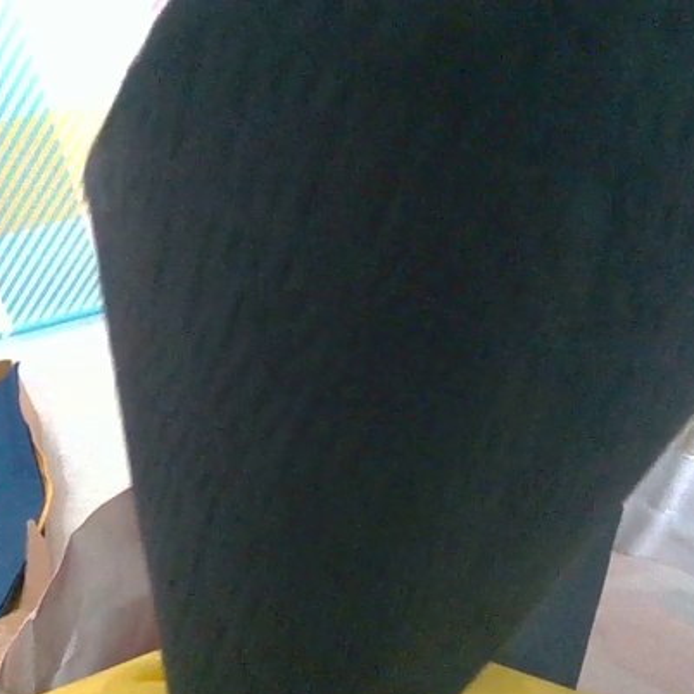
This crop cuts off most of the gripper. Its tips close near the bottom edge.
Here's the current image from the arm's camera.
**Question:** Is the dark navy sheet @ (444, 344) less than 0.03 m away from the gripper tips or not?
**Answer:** no

